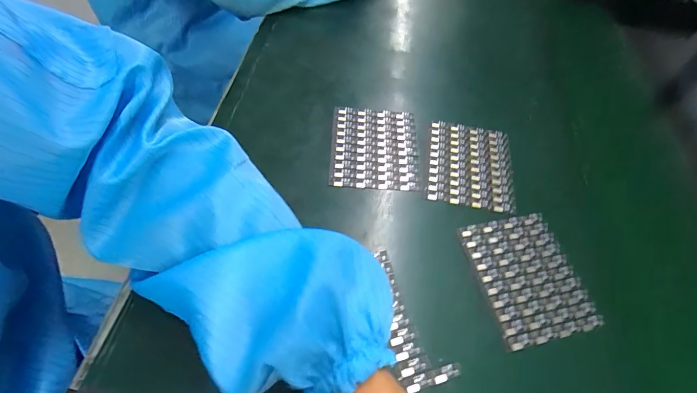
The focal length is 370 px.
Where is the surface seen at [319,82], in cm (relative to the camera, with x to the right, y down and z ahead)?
(-3.4, -13.3, 42.8)

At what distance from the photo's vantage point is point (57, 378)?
0.28m

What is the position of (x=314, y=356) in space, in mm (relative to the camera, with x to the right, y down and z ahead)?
(-16, 78, 181)

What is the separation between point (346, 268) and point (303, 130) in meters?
0.19

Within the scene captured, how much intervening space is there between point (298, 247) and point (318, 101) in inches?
9.20

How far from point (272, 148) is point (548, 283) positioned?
26.7 centimetres

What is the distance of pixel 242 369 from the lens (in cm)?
18.8

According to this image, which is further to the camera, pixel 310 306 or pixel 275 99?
pixel 275 99

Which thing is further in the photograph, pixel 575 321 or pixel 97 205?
pixel 575 321

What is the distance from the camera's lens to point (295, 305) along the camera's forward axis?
7.28 inches

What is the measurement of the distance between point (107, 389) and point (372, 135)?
280 millimetres

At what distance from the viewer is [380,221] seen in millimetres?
308

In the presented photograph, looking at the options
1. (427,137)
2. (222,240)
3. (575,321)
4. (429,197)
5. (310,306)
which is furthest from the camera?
(427,137)

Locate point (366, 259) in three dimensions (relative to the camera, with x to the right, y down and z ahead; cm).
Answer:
(1.2, 4.1, 24.0)

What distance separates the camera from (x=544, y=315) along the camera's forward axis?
272mm

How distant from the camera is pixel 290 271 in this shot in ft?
0.65

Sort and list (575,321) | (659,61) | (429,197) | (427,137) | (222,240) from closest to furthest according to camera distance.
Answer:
(222,240), (575,321), (429,197), (427,137), (659,61)

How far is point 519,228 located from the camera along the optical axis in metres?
0.31

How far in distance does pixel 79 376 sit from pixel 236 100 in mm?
261

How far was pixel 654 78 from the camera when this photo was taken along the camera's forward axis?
71.8 centimetres

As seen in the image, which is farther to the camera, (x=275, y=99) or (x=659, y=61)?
(x=659, y=61)

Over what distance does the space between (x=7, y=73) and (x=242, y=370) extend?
0.594 feet

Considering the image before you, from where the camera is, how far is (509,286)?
283 millimetres
